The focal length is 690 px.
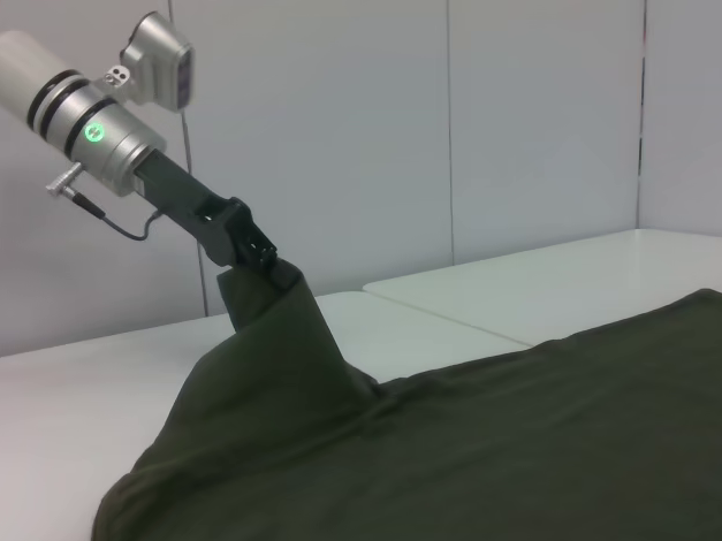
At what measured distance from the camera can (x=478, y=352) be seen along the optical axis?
25.73 inches

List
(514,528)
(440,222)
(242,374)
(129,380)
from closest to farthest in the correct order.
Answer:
(514,528) → (242,374) → (129,380) → (440,222)

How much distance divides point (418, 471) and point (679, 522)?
147 millimetres

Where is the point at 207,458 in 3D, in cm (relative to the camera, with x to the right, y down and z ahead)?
(-9.7, 12.0, 44.7)

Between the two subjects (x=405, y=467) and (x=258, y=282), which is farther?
(x=258, y=282)

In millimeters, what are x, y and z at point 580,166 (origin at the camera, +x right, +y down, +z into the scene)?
(367, -174, 1167)

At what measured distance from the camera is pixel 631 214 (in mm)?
1262

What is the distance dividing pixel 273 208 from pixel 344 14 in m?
0.260

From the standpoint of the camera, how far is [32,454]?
0.492m

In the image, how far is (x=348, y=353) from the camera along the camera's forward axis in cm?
66.5

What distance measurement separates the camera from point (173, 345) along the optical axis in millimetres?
725

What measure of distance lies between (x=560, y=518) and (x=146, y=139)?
40.1 centimetres

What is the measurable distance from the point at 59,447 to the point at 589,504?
0.359 m

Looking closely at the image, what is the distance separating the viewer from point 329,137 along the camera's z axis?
2.958 ft

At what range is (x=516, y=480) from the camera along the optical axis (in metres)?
0.419

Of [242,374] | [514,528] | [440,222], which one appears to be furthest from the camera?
[440,222]

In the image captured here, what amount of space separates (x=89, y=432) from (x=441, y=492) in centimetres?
27.5

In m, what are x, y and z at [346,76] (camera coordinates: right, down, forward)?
(-0.019, -0.249, 0.897)

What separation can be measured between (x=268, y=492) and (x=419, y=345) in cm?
29.9

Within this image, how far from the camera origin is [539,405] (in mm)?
525

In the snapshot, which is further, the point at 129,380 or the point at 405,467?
the point at 129,380

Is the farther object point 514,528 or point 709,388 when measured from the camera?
point 709,388

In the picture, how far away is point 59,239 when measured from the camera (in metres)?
0.749
